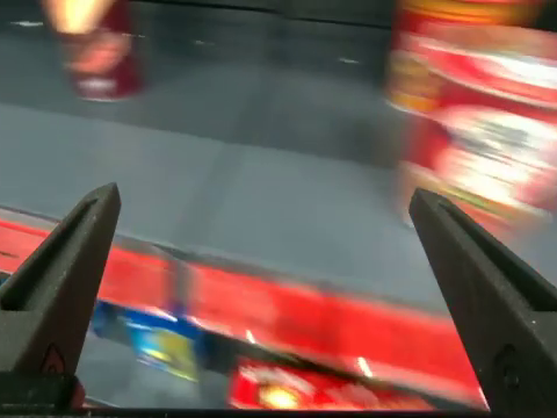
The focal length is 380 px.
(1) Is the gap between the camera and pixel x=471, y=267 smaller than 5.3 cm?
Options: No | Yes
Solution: No
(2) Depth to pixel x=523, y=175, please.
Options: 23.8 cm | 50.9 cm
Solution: 23.8 cm
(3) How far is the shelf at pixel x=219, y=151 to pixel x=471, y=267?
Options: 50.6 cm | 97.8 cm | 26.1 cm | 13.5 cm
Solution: 26.1 cm
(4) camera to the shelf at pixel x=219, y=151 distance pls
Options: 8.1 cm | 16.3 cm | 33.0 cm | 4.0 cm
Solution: 33.0 cm
